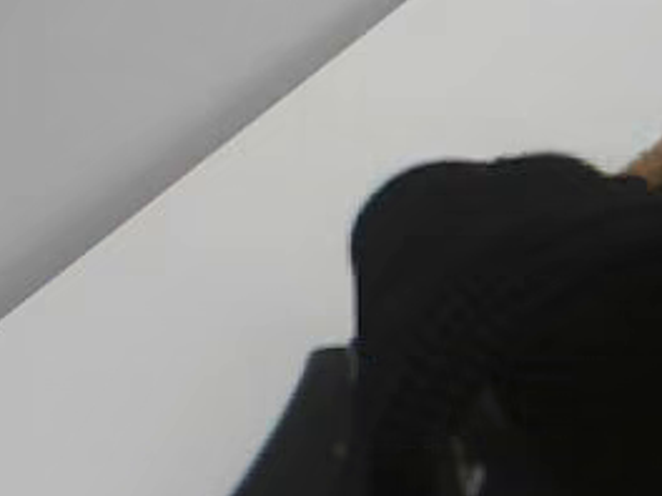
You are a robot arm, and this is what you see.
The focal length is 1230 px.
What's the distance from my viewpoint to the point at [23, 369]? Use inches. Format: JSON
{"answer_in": 17.0}
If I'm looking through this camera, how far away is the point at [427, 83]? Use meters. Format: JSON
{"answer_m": 0.504}
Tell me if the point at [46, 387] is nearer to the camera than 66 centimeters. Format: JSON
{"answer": true}
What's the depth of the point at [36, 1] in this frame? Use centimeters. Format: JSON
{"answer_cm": 44.4}
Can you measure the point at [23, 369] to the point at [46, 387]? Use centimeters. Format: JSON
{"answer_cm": 1.5}
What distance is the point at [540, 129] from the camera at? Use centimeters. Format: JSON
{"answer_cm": 46.2}
